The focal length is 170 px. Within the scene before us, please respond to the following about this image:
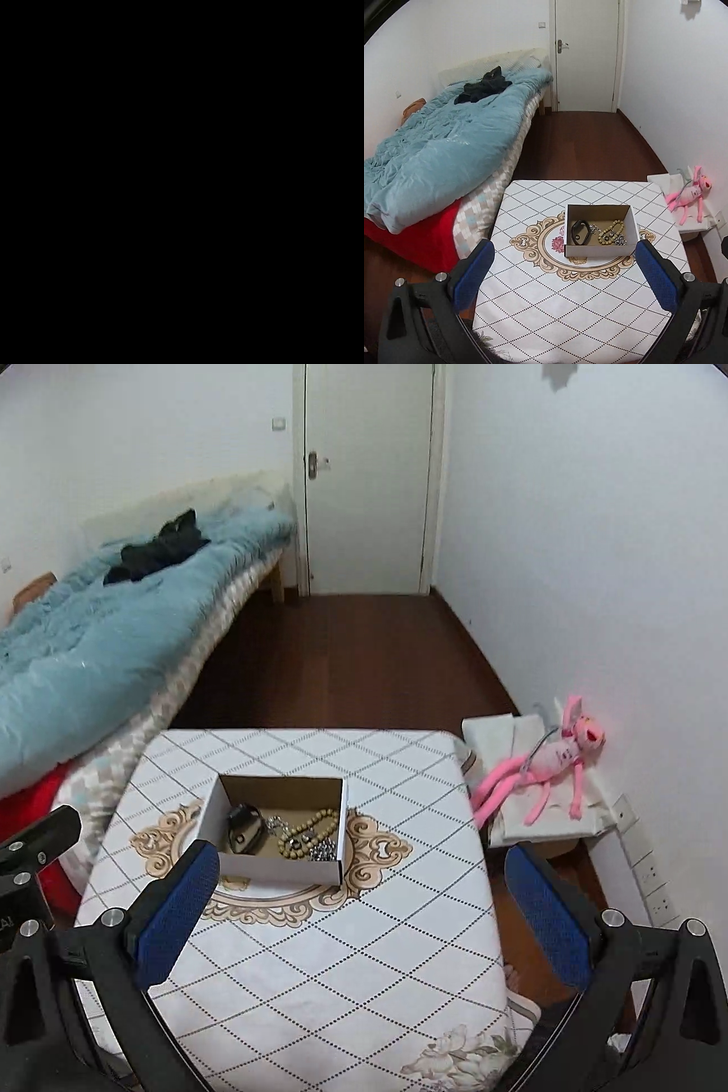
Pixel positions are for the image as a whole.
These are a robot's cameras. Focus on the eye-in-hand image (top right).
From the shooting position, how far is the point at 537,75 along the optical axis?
144.0 centimetres

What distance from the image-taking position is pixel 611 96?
2.018 metres

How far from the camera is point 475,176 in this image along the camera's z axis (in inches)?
20.74

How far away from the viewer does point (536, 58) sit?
1635 mm

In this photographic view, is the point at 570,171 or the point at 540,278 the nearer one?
the point at 540,278

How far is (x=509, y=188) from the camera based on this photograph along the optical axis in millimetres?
594

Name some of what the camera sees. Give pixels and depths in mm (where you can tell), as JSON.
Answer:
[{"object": "pink plush toy", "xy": [691, 193], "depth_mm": 692}, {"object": "bed", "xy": [451, 145], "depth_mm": 516}, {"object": "white patterned table", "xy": [562, 308], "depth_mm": 305}, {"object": "white door", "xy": [586, 56], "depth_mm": 1676}, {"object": "black bangle", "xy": [580, 232]}, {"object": "wooden bead bracelet", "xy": [611, 231]}]

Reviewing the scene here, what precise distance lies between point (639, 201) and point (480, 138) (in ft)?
1.954

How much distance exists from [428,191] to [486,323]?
1.219 ft

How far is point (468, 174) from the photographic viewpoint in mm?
499

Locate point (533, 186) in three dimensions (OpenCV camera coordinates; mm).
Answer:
(-45, 16, 593)

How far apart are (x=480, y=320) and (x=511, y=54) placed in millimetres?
2313

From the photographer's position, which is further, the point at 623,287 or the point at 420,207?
the point at 420,207

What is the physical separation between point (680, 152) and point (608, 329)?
46.13 inches

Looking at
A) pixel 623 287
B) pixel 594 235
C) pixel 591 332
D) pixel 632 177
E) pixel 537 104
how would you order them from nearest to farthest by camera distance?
pixel 591 332
pixel 623 287
pixel 594 235
pixel 632 177
pixel 537 104

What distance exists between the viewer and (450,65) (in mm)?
1707

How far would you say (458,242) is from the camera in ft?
1.405

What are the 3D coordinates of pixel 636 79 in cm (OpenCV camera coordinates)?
(94.2, -113.1, 143.6)
